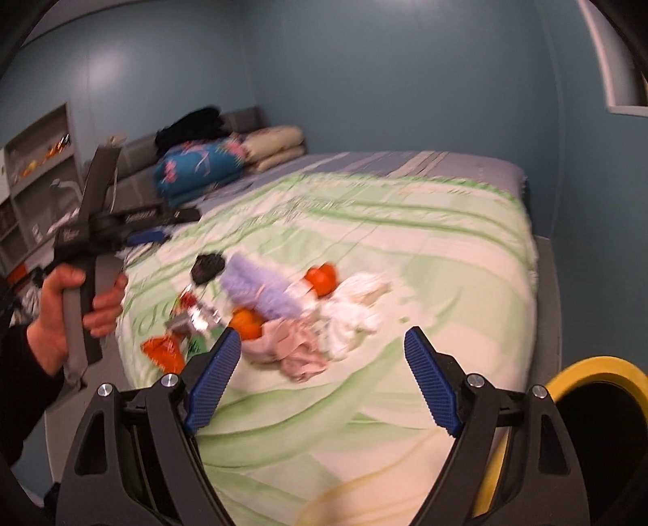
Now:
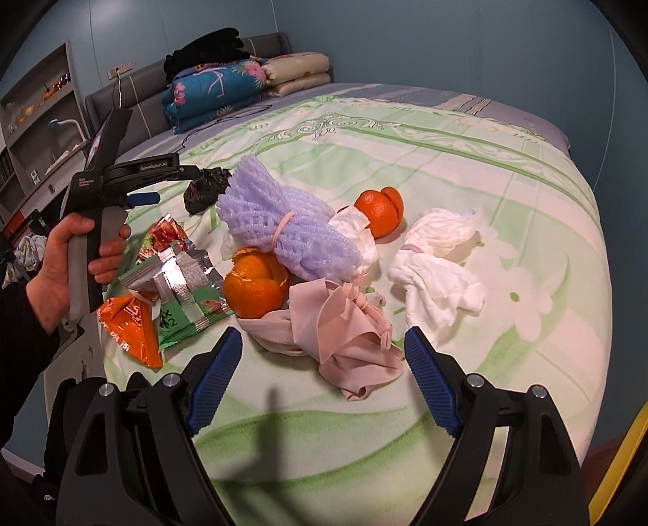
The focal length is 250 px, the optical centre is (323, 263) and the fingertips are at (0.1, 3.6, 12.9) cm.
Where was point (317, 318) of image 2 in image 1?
[276, 337]
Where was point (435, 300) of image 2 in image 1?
[343, 326]
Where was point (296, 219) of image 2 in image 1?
[268, 287]
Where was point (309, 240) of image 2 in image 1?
[273, 299]
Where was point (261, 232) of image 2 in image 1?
[248, 297]
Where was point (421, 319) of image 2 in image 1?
[336, 338]
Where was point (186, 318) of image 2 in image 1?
[207, 348]
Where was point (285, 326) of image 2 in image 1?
[261, 344]
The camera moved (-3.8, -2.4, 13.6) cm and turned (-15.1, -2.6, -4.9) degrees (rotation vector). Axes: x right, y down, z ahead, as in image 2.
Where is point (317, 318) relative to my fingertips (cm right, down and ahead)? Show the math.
Same point in image 1: (276, 337)
Lens distortion: too large to triangulate
Depth by eye ≈ 12.0 cm
Right of the camera = (x - centre x) × depth / focal length = (317 - 323) × 12.0 / 250 = -0.3 cm
Down from the camera = (y - centre y) × depth / focal length = (318 - 263) × 12.0 / 250 = 2.6 cm
Offset = (right, down, depth) - fingertips = (-0.3, 2.6, 12.0) - (0.1, 3.6, 12.9) = (-0.4, -1.0, -0.9) cm
Between the fingers? maybe
